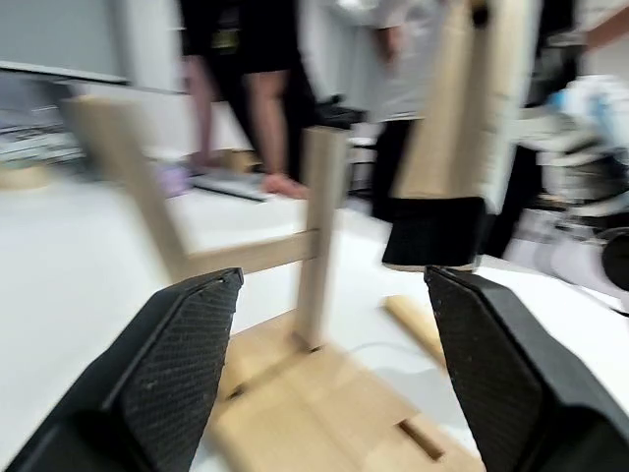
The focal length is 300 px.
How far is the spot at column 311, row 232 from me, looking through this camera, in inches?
I'd say 9.0 in.
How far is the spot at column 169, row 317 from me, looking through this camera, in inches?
I'd say 2.4 in.
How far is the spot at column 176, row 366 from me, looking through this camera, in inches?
I'd say 2.5 in.
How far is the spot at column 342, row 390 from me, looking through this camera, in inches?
I'd say 10.1 in.
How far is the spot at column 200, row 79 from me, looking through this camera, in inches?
I'd say 39.0 in.
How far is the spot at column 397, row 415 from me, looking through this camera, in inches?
I'd say 9.4 in.
